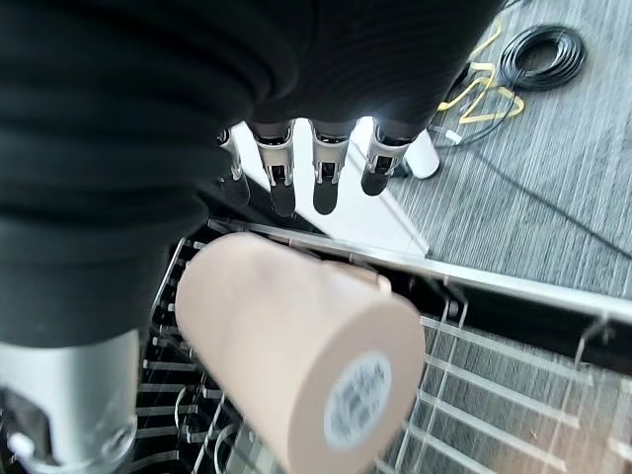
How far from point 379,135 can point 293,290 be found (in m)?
0.067

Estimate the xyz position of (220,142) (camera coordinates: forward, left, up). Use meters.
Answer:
(0.081, 0.021, 0.029)

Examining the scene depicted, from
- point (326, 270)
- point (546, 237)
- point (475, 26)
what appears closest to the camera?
point (475, 26)

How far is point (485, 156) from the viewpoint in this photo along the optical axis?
0.696 m

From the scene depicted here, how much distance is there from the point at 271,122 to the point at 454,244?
666 millimetres

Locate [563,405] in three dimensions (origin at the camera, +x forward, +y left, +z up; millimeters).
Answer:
(181, -153, -89)

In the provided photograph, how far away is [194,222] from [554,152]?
785mm

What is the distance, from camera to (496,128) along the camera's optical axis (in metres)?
0.704

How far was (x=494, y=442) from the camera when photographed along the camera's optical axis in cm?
19.7

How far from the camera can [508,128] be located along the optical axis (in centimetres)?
68.8

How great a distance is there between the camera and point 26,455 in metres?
0.079

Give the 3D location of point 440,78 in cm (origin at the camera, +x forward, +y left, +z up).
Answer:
(7.4, -3.3, 4.2)

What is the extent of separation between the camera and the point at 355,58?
64mm

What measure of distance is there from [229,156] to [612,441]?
0.242 m

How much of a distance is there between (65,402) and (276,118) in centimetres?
8.6

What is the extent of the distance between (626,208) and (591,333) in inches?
23.59

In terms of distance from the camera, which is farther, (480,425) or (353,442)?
(480,425)

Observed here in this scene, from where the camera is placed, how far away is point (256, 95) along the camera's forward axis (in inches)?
2.46

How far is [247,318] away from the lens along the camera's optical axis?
0.275 ft

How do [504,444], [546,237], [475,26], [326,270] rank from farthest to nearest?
1. [546,237]
2. [504,444]
3. [326,270]
4. [475,26]

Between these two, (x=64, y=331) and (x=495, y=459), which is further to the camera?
(x=495, y=459)

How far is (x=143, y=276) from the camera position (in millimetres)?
66

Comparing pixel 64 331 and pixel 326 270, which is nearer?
pixel 64 331
